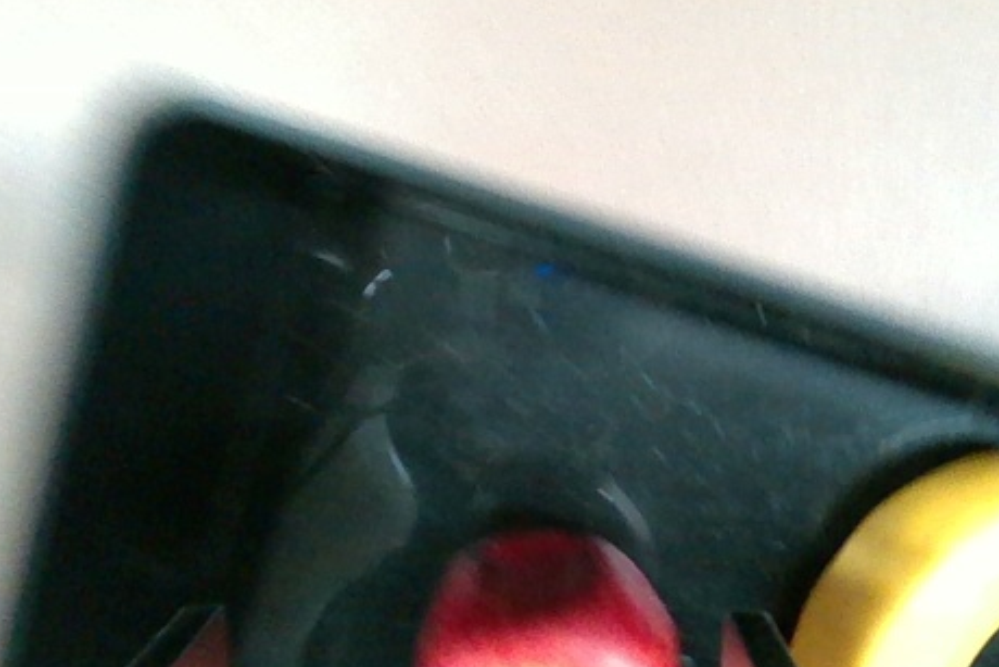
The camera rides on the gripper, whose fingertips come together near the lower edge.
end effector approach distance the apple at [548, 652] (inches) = 0.9
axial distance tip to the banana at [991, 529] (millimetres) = 54
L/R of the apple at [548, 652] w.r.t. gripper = right
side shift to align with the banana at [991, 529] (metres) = 0.131 to the right
